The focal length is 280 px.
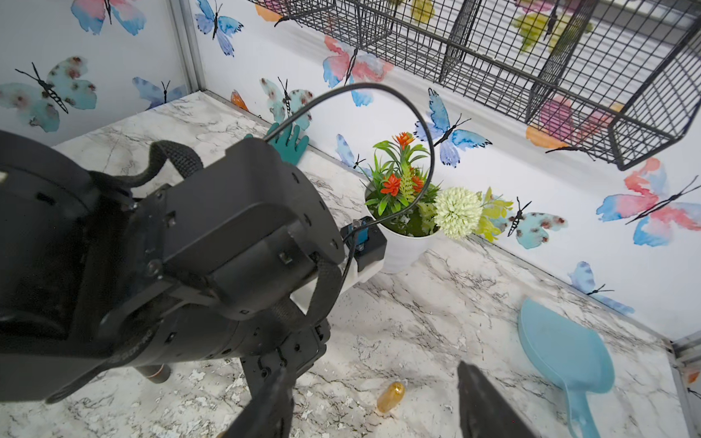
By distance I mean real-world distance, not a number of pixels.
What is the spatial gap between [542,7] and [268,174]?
437 mm

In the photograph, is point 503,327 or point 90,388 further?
point 503,327

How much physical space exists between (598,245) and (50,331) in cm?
65.6

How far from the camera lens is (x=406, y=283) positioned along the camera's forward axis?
45.8 centimetres

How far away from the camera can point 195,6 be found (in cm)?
64.2

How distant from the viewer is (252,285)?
0.395 ft

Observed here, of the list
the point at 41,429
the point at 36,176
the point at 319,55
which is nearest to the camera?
the point at 36,176

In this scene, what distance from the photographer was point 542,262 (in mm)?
542

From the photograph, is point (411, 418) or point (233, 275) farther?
point (411, 418)

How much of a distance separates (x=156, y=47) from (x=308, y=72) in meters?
0.352

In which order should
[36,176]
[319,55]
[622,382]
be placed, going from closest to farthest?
[36,176] → [622,382] → [319,55]

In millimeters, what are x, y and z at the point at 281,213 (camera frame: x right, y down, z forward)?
(-26, -2, 109)

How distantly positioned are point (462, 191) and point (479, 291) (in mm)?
211

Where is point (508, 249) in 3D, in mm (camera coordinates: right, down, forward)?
(332, 60, 566)

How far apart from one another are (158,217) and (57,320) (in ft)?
0.140

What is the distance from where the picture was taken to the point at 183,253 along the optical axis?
0.108m

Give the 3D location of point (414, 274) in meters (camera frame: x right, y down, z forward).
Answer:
(0.111, 0.089, 0.471)

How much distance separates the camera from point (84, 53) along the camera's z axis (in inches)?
22.06

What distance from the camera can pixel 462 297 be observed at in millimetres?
458

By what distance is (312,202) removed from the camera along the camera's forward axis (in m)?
0.136

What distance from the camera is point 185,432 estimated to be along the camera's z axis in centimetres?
29.9

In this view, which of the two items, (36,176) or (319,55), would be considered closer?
(36,176)

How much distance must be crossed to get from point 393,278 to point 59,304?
1.328 feet
